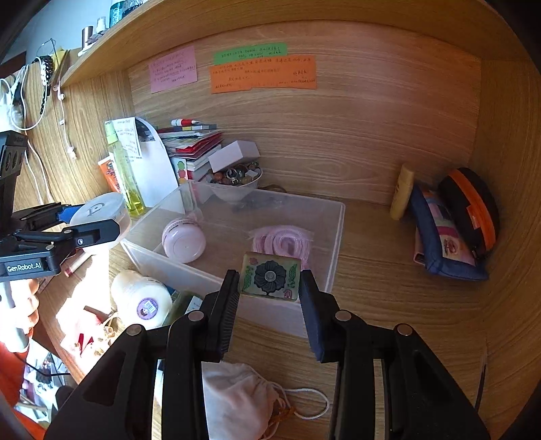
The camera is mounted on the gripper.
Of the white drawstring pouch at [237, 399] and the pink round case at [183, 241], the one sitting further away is the pink round case.
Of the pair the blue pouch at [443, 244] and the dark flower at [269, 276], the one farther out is the blue pouch.
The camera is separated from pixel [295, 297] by 11 cm.
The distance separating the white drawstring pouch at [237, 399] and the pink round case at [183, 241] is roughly 20 cm.
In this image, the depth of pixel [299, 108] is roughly 33 cm.
